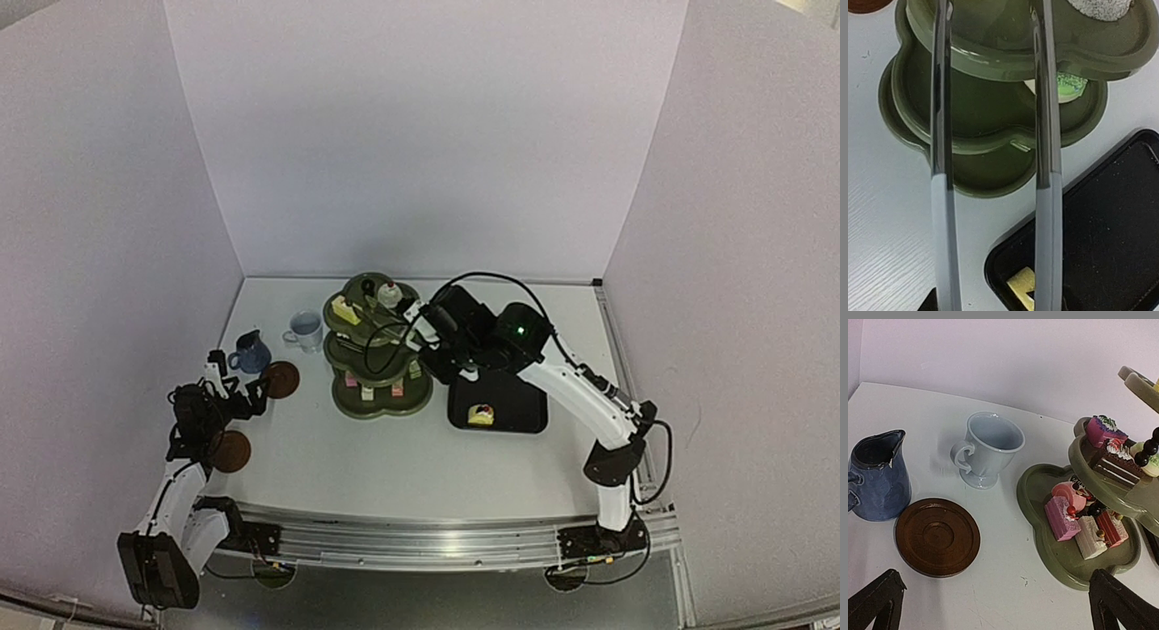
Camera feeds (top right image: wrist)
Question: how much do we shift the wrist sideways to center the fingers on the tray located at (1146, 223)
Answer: 230 millimetres right

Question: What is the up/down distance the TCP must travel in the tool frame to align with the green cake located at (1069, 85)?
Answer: 10 millimetres up

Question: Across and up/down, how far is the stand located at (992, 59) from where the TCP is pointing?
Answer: 4 millimetres left, then 55 millimetres up

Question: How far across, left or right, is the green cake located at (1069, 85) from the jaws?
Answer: 63 millimetres right

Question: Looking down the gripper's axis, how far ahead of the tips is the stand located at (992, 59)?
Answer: 103 millimetres

